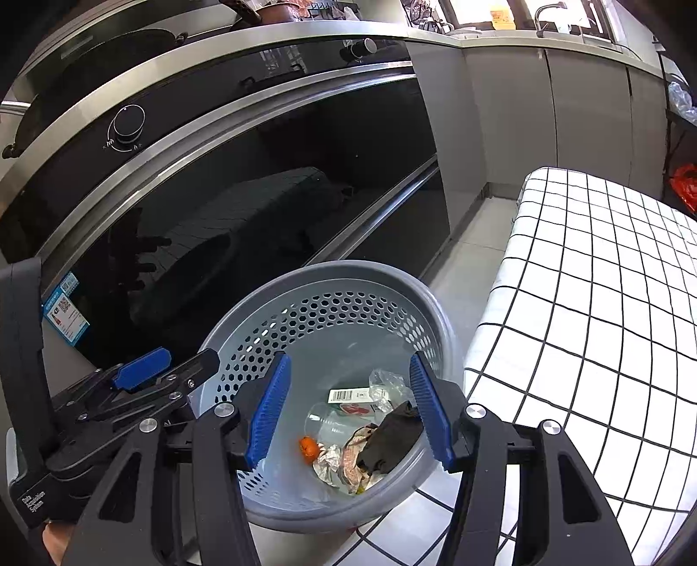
**Question:** Given pixel [377, 89] and pixel [348, 496], return the one closer to the camera. Reply in plain English.
**Answer:** Pixel [348, 496] is closer to the camera.

**Question:** Range to pixel [127, 349]? Reply in plain English.
**Answer:** Around 10.5 inches.

**Question:** How do pixel [207, 254] and pixel [377, 520] compare, which is closer to the camera? Reply in plain English.
**Answer:** It looks like pixel [377, 520] is nearer.

